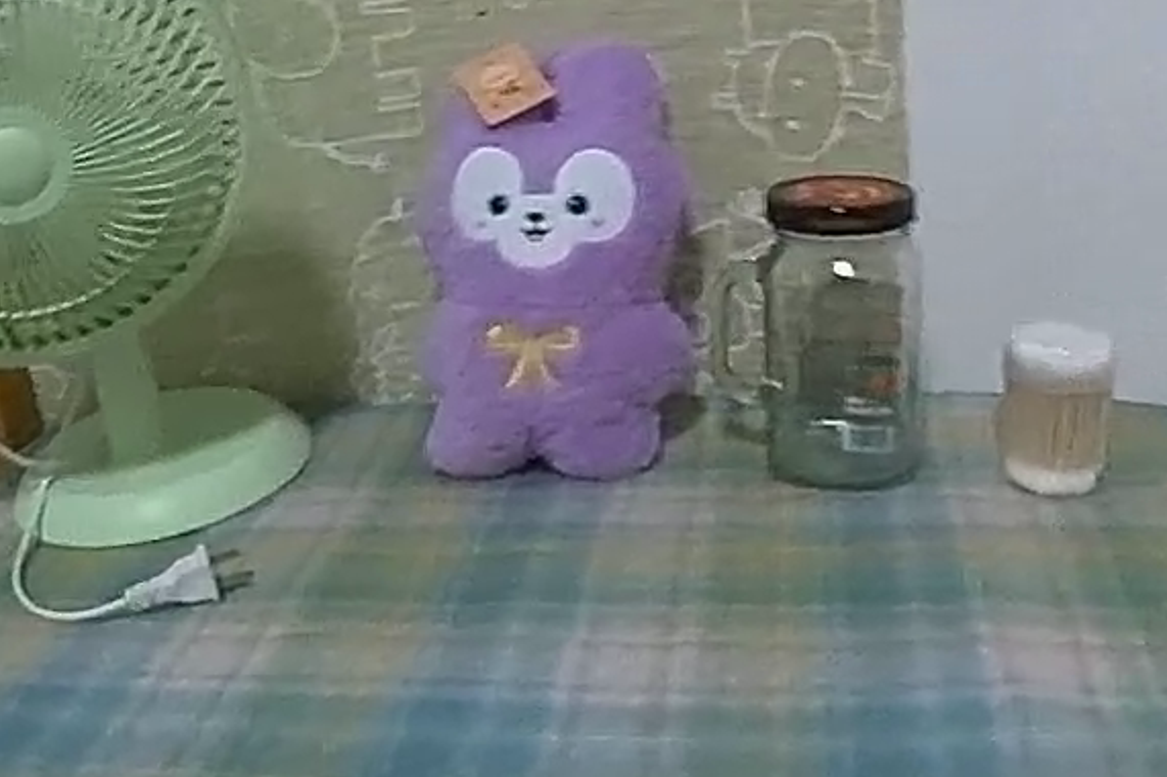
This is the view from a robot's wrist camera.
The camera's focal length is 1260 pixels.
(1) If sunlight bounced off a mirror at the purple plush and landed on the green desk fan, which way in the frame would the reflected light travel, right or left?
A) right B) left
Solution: B
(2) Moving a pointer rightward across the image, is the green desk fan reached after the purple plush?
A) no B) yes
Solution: A
